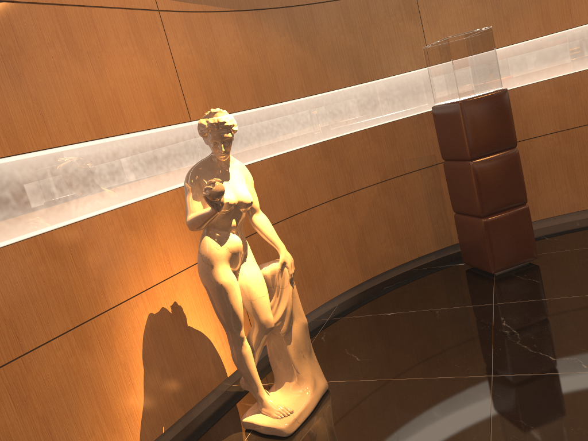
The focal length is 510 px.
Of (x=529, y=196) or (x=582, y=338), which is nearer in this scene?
(x=582, y=338)

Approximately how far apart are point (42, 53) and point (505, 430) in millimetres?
3001

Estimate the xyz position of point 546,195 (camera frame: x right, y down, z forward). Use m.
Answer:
(2.53, -0.25, 5.11)

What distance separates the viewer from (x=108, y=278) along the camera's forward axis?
284 cm

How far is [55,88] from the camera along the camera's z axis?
8.88 feet

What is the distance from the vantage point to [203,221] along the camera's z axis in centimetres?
260

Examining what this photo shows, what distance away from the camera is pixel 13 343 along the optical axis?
2.39 m

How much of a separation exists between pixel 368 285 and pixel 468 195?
125 cm

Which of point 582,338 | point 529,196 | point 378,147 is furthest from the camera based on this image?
point 529,196

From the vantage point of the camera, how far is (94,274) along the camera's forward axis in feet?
9.09

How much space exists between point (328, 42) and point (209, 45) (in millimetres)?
1211

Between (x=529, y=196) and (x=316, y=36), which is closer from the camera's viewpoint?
(x=316, y=36)

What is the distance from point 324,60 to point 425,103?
1113 millimetres

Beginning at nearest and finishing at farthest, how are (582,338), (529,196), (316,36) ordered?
(582,338)
(316,36)
(529,196)

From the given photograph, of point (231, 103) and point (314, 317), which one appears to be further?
point (314, 317)

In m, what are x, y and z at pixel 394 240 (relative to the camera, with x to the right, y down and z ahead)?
(0.96, 0.19, 4.88)

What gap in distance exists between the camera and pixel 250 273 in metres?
2.90

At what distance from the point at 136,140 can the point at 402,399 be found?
220 centimetres

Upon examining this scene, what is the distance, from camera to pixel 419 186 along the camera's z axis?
4932 mm

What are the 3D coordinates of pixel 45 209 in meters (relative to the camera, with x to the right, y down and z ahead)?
(-1.26, -0.06, 2.59)

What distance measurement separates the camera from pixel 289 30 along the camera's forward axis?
13.9ft

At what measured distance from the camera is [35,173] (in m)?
2.57

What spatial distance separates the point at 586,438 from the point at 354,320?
208 centimetres
